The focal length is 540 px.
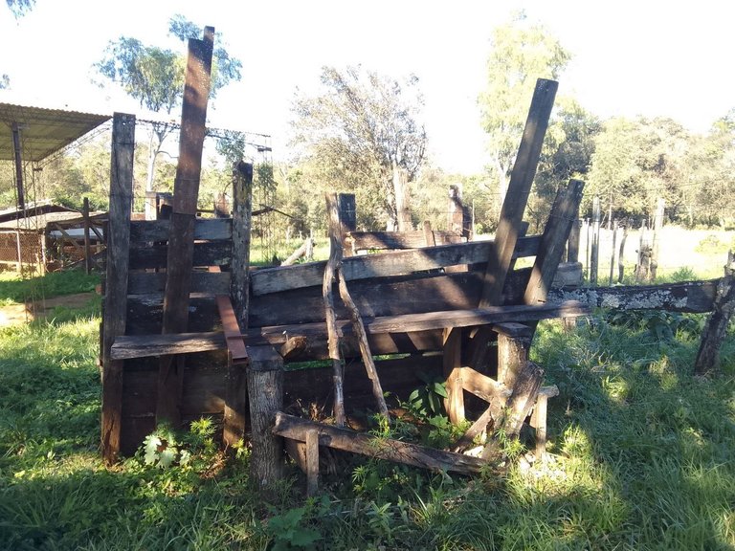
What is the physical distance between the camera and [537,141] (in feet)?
13.2

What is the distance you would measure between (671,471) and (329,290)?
2.50 metres

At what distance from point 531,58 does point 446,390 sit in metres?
31.5

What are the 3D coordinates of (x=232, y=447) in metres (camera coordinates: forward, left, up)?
(3.87, 0.98, -1.24)

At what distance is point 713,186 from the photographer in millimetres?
33156

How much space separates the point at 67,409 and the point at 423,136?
25.5 m

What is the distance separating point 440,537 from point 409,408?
1.59 metres

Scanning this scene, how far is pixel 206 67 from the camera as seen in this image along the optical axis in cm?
361

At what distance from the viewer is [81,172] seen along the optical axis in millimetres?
43719

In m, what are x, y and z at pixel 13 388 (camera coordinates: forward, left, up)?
(5.21, 3.43, -1.10)

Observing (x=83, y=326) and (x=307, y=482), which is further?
(x=83, y=326)

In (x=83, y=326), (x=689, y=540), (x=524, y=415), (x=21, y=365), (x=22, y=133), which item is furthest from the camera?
(x=22, y=133)

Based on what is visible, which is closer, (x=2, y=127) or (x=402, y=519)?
(x=402, y=519)

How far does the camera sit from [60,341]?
23.5ft

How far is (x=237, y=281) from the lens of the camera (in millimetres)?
3691

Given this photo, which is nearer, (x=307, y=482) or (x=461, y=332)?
(x=307, y=482)

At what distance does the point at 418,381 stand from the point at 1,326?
7.12 m

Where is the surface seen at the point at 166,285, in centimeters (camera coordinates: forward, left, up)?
(366, 137, -7)

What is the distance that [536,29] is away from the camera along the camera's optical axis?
31.6 metres

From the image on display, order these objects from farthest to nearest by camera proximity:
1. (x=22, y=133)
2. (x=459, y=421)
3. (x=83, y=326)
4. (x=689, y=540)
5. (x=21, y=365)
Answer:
(x=22, y=133) > (x=83, y=326) > (x=21, y=365) > (x=459, y=421) > (x=689, y=540)

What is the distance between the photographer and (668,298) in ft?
16.8

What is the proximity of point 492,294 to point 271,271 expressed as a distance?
177cm

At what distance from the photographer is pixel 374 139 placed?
27.3 metres
